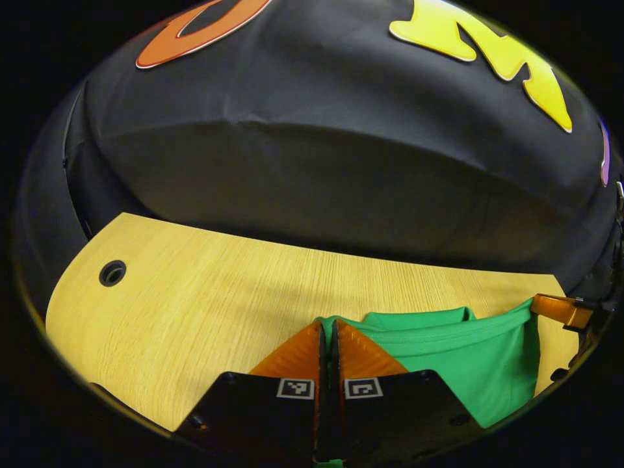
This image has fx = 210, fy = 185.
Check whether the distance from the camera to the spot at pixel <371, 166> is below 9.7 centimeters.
Nope
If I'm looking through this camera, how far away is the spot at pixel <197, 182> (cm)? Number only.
25.0
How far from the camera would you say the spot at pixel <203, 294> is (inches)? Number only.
8.0
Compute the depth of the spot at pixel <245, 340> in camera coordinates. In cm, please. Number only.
16.5
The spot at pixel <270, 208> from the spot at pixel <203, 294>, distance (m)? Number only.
0.144
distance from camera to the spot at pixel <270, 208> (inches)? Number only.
10.3
